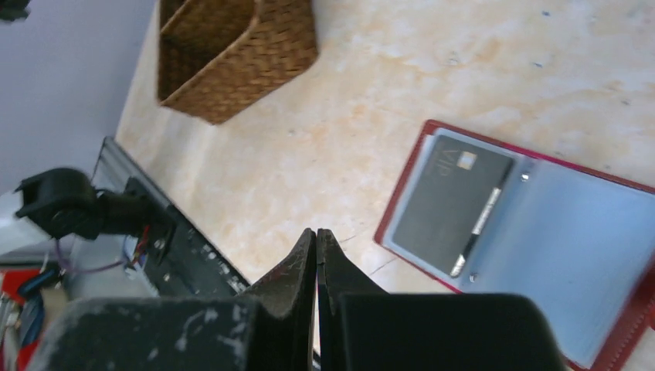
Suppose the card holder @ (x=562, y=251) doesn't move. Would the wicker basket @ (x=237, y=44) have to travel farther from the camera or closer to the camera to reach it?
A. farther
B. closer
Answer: B
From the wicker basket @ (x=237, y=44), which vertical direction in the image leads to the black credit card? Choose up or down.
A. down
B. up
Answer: A
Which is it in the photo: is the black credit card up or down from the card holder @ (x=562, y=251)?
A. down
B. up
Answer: B
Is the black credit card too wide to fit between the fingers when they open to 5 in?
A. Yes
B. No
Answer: B
